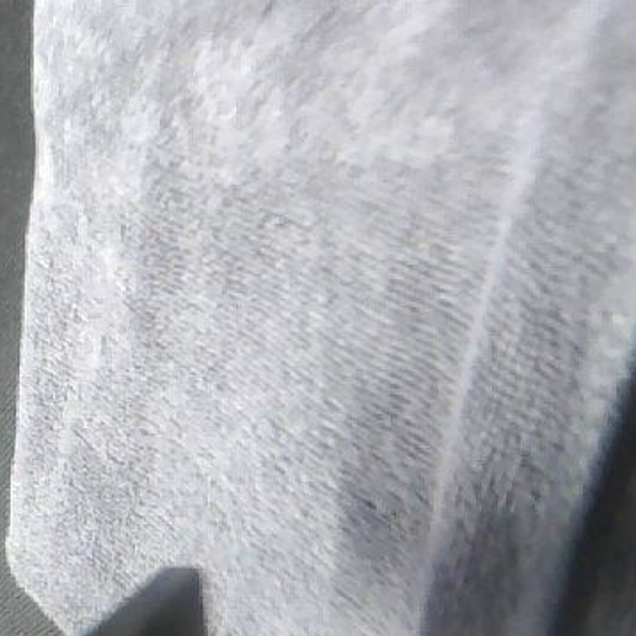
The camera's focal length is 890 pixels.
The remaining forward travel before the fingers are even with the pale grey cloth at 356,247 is 3 centimetres.
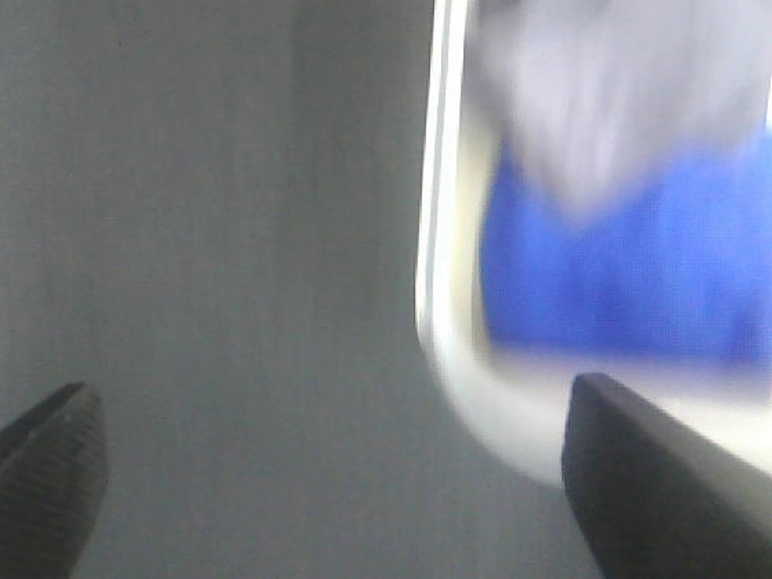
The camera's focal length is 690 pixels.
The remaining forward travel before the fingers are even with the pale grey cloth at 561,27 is 30 centimetres.
